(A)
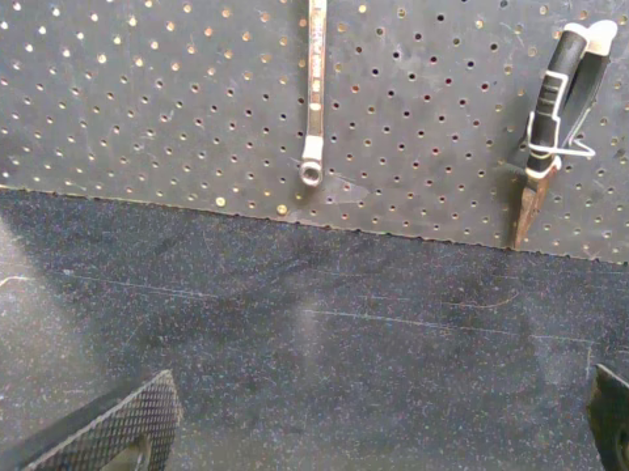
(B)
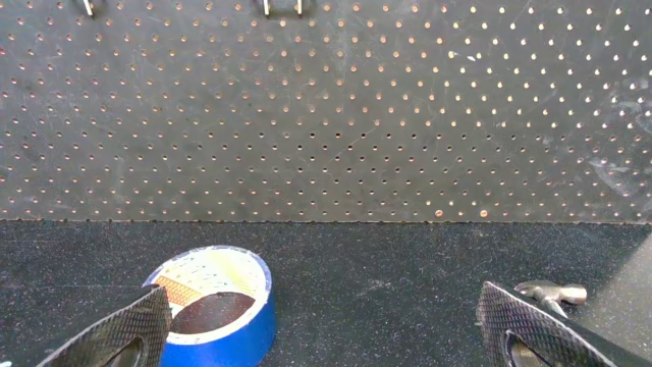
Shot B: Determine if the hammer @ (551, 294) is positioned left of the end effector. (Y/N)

N.

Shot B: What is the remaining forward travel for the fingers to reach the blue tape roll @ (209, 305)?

Roughly 12.6cm.

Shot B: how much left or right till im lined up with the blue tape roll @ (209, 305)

10.0cm left.

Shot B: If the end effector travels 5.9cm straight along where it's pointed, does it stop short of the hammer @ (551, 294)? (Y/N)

Y.

